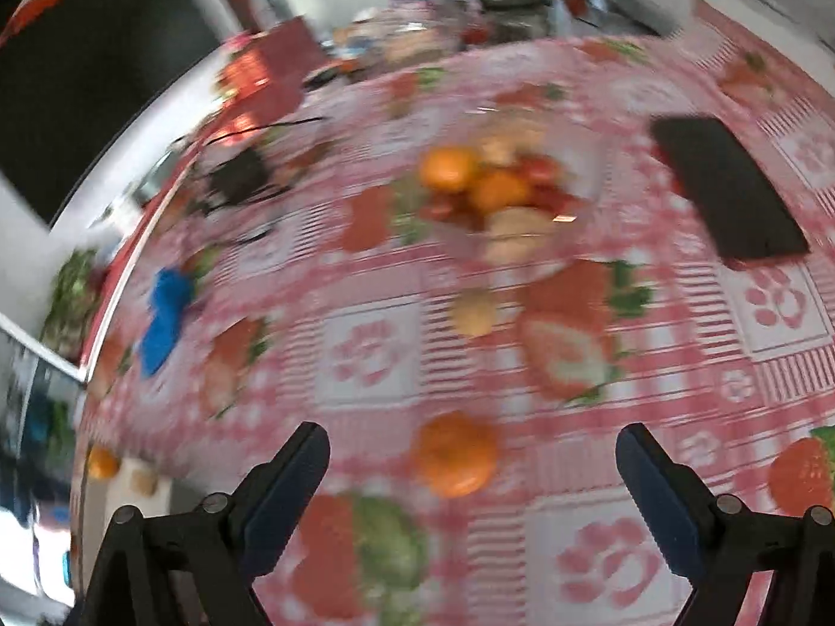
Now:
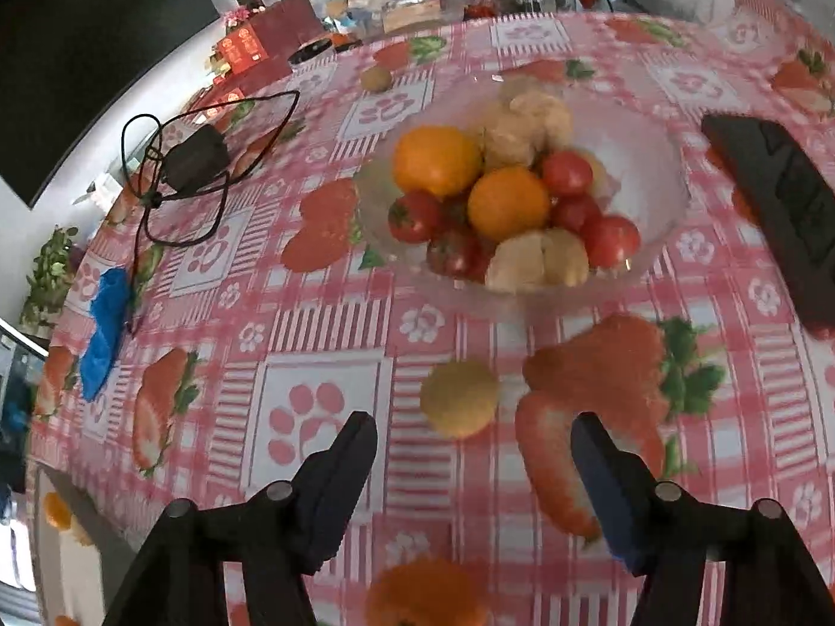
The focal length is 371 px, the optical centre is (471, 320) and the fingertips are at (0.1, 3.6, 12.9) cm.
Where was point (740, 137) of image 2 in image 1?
[681, 133]
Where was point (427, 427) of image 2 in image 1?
[454, 338]
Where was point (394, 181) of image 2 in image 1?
[423, 184]
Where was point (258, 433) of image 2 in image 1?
[324, 363]
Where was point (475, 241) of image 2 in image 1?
[478, 218]
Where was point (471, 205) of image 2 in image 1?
[471, 196]
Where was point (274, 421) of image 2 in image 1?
[336, 352]
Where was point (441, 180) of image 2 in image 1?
[455, 182]
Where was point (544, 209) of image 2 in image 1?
[522, 195]
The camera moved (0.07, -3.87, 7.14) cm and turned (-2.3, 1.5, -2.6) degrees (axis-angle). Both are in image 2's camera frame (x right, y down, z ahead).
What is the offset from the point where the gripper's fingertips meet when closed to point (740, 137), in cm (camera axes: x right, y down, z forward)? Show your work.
Match in image 1: (681, 133)
Lens distortion: too large to triangulate
Depth ≈ 16.3 cm
Right of the camera ≈ 16.6 cm
Down from the camera ≈ -11.4 cm
Offset = (right, down, depth) - fingertips = (16.6, -11.4, 16.3) - (0.1, 3.6, 12.9) = (16.5, -15.0, 3.4) cm
Between the fingers? no
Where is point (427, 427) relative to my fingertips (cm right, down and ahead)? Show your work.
Match in image 1: (454, 338)
Lens distortion: small
With the camera's turn undone = (454, 338) rotated by (2.3, -1.5, 2.6) degrees = (444, 322)
Disparity in y = 322 - 427 = -105 px
Pixels from centre = 322 - 320 = 2 px
Depth = (focal length · move down - pixels from centre · move ahead) / disparity = (371 · (-3.87) - 2 · 7.14) / (-105) = (-1435.77 - 14.28) / (-105) = -1450.05 / (-105) = 13.8 cm
Right of the camera = (x - centre x) · depth / focal length = (427 - 471) · 13.8 / 371 = -1.6 cm
Down from the camera = (y - centre y) · depth / focal length = (427 - 320) · 13.8 / 371 = 4.0 cm
Offset = (right, down, depth) - fingertips = (-1.6, 4.0, 13.8) - (0.1, 3.6, 12.9) = (-1.7, 0.4, 0.9) cm
Between the fingers? maybe
